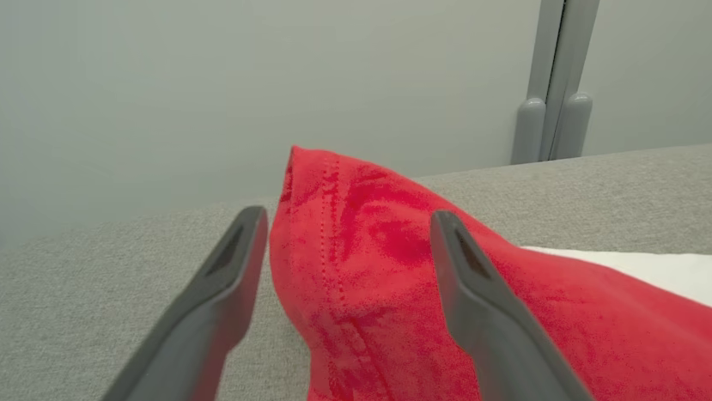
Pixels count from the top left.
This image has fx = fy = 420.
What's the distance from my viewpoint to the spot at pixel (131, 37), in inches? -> 20.9 inches
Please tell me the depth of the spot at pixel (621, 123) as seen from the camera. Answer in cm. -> 64.3 centimeters
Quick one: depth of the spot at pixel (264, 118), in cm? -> 61.5 centimeters
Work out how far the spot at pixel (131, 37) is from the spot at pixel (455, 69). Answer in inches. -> 17.2 inches
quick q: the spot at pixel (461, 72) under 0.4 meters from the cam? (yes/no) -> no
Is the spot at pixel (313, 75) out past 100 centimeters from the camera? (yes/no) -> no
